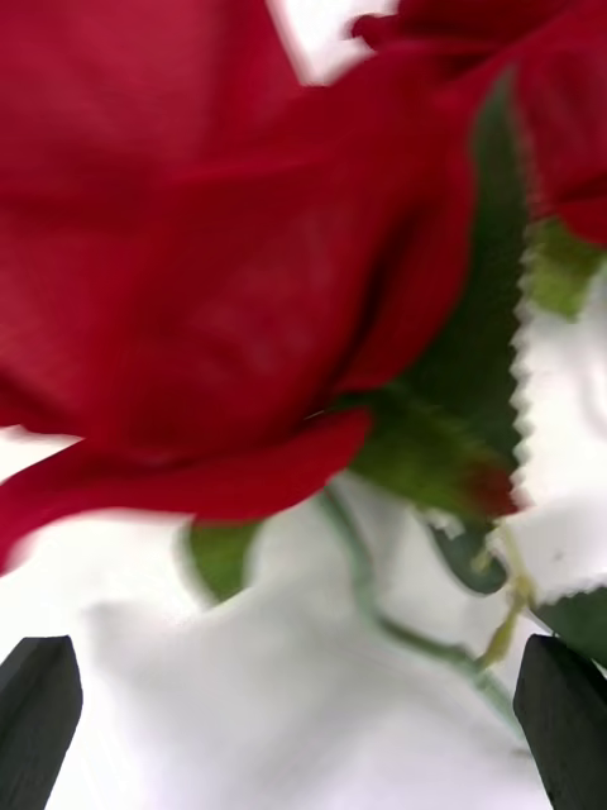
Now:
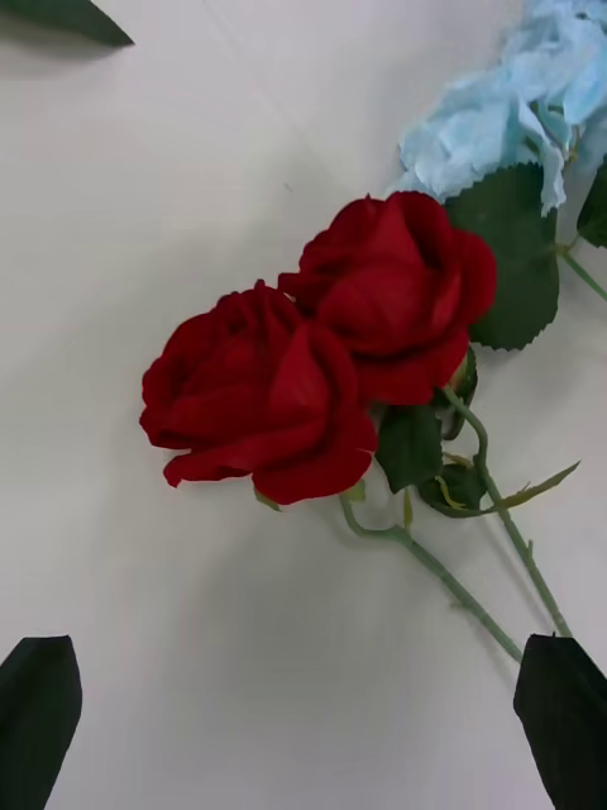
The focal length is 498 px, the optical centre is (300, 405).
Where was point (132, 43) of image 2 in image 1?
out of view
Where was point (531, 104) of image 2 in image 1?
out of view
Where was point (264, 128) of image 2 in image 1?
out of view
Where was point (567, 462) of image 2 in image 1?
out of view
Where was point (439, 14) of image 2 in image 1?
out of view
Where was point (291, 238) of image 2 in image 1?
out of view
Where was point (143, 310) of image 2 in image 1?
out of view
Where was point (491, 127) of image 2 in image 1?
out of view
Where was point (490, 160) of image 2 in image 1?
out of view
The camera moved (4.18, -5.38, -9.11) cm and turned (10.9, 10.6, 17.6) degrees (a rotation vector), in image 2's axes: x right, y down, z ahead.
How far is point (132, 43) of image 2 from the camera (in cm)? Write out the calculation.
Match in image 1: out of view, so can't triangulate
Depth by eye ≈ 22.5 cm
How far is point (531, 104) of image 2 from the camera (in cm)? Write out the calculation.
Match in image 1: out of view, so can't triangulate
Depth by eye ≈ 22.8 cm
